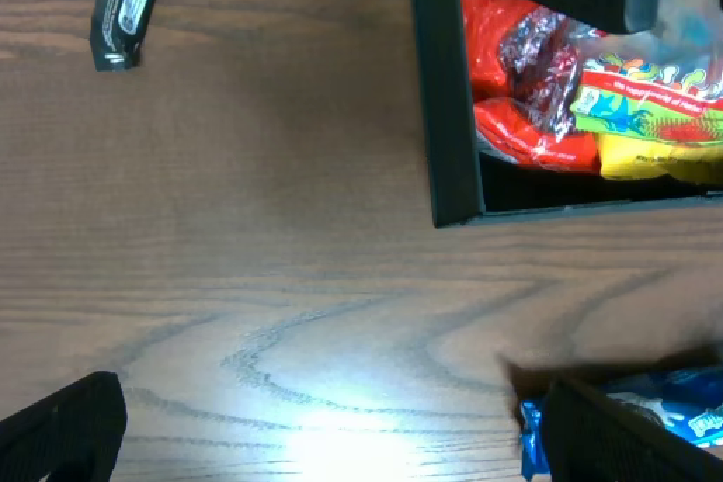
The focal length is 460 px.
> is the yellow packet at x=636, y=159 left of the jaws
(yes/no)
No.
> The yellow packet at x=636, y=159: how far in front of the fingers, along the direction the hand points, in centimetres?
17.9 cm.
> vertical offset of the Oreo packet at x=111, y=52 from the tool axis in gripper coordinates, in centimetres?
Up: 5.2 cm.
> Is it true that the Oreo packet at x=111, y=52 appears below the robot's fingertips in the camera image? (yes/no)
No.
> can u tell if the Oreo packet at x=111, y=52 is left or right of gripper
Left.
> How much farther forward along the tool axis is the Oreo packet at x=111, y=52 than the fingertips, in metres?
0.235 m.
